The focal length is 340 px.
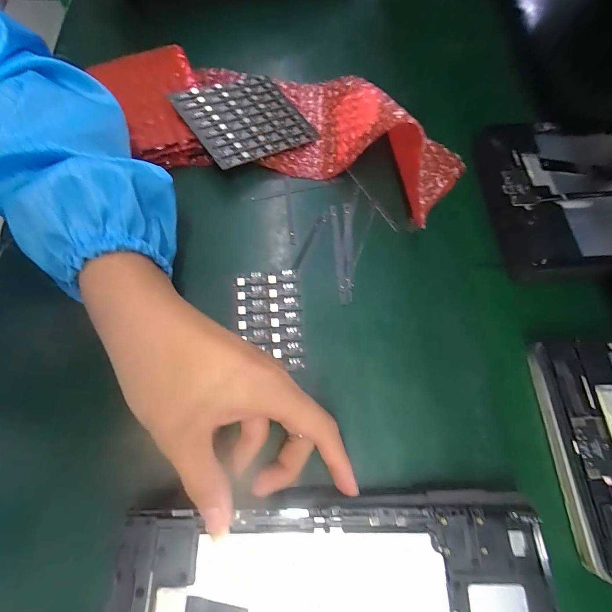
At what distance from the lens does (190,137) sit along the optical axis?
29.5cm

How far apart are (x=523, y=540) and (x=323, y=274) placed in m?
0.213

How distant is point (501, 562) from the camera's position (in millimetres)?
193

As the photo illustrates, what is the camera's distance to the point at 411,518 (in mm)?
199

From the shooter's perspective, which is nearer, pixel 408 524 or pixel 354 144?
pixel 408 524

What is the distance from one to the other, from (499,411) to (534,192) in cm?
19.1

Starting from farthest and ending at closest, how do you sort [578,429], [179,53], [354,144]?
[179,53]
[354,144]
[578,429]

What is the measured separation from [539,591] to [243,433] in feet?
0.624

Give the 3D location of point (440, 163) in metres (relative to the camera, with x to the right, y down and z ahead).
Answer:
(0.127, -0.135, 0.320)

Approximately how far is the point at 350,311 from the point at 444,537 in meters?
0.156

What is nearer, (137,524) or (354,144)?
(137,524)

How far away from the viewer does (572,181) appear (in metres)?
0.305

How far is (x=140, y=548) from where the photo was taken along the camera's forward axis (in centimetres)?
18.8

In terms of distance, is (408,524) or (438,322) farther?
(438,322)

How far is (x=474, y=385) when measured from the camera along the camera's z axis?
10.09 inches

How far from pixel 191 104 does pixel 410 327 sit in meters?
0.273

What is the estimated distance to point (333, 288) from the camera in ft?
0.897

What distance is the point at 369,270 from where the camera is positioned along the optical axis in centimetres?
28.2

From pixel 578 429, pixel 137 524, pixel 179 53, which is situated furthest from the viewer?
pixel 179 53

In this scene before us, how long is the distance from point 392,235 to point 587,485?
22.1cm

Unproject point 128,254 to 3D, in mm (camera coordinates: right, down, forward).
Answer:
(-101, -29, 193)

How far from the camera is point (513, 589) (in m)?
0.190

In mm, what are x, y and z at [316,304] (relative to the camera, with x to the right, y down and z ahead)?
(8, -1, 269)
